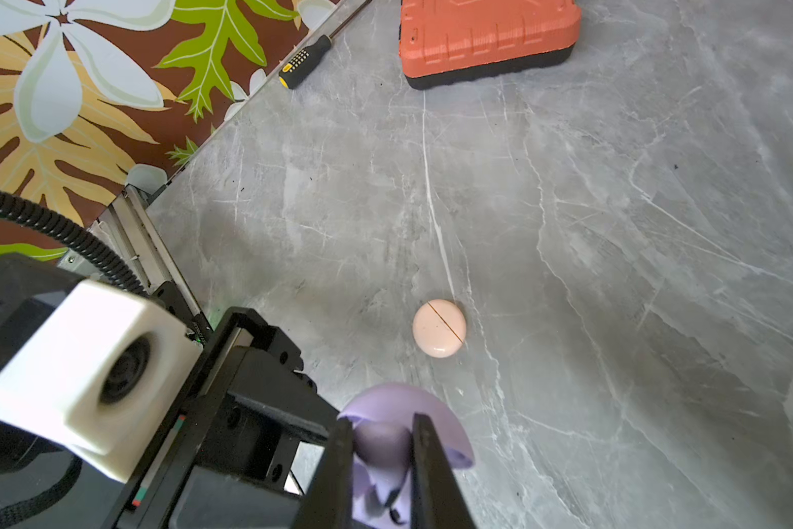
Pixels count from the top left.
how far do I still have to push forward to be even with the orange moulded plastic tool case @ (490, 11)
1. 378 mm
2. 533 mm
1
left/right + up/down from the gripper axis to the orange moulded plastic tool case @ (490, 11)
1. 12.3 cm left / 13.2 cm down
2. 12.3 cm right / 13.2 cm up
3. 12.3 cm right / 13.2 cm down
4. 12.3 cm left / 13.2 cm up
2
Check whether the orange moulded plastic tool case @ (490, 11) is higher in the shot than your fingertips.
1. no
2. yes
2
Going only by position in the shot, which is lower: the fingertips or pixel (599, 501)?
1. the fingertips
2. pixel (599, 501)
2
